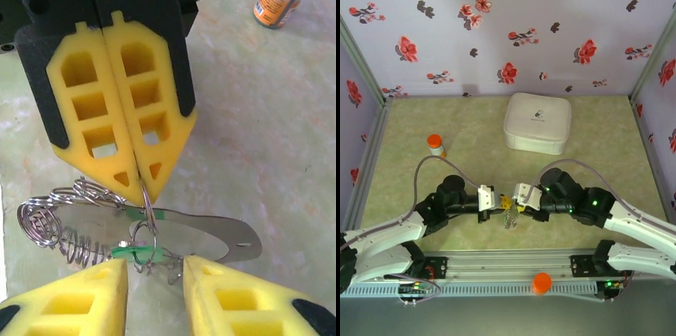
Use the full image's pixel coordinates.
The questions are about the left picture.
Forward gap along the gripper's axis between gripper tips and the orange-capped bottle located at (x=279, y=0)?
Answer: 14.6 inches
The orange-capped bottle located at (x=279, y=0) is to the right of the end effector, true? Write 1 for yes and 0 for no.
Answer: 1
